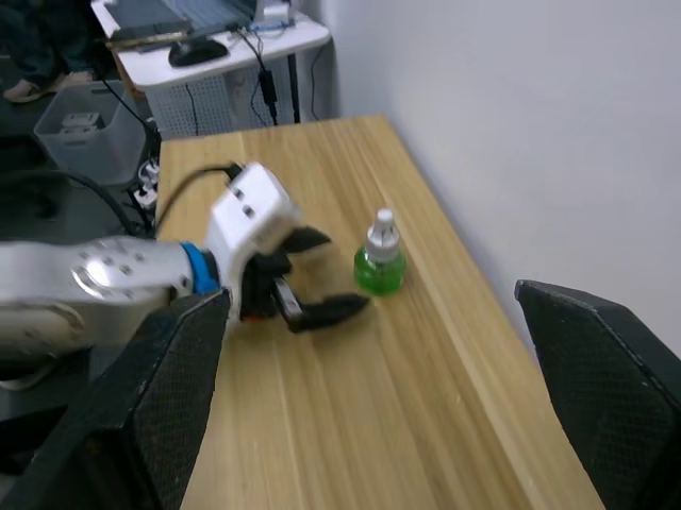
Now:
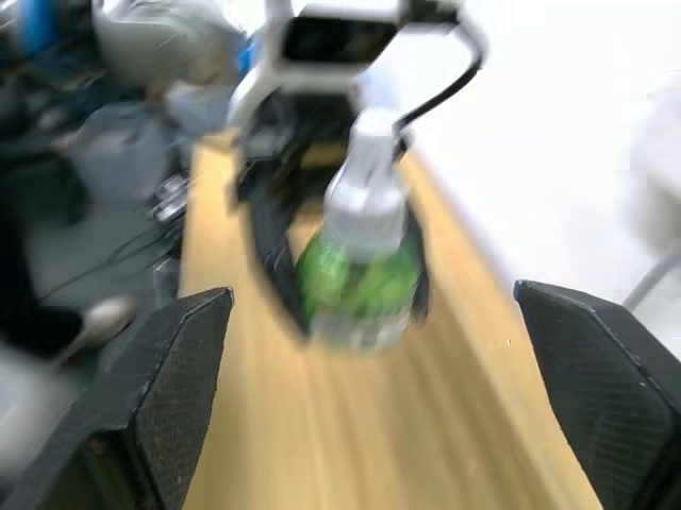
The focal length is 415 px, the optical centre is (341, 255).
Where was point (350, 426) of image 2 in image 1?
out of view
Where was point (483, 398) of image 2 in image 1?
[509, 490]
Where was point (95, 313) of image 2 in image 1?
hidden
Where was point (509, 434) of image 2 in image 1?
out of view
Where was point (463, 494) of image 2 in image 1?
out of view
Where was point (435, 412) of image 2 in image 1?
out of view
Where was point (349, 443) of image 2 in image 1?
out of view
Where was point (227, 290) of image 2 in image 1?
on the gripper
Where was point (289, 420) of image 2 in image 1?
out of view
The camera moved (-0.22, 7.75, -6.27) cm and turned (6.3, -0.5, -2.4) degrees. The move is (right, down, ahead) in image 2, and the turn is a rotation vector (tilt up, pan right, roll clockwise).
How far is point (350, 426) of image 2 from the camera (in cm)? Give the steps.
Match in image 1: out of view, so can't triangulate
Depth ≈ 29.0 cm
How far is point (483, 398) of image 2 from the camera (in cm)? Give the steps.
Match in image 1: (509, 490)
Lens distortion: small
Without the rotation = (509, 490) rotated by (-6.3, 0.5, 2.4) degrees = (514, 563)
Disparity in y = 563 - 398 = 165 px
Pixels from centre = 563 - 255 = 308 px
Depth = (focal length * move down - pixels from centre * move ahead) / disparity = (415 * 7.75 - 308 * (-6.27)) / 165 = (3216.25 - (-1931.16)) / 165 = 5147.41 / 165 = 31.2 cm
